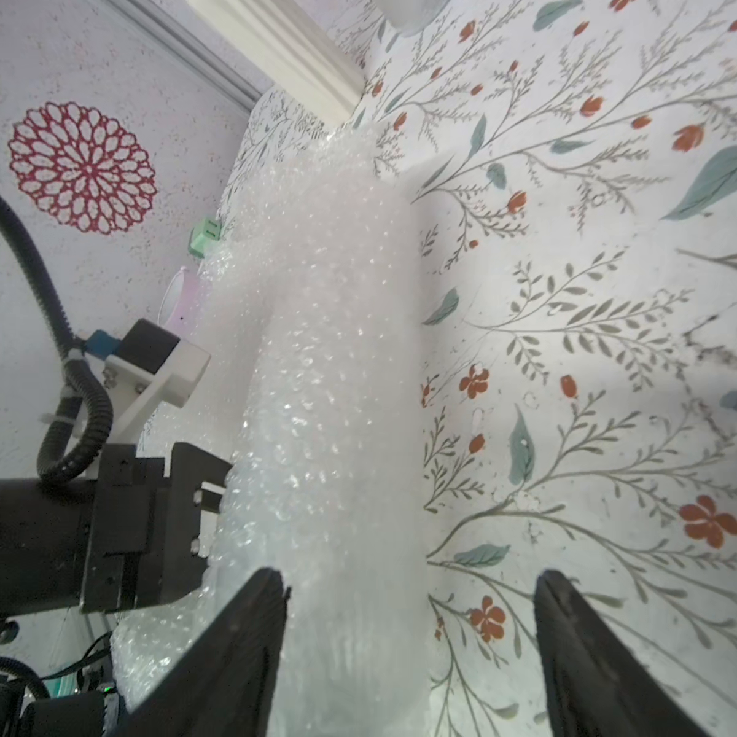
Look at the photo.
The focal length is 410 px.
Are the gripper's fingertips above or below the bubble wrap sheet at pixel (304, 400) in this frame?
Below
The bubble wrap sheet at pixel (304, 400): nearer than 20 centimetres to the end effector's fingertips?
Yes
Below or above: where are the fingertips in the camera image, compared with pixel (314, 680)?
Above
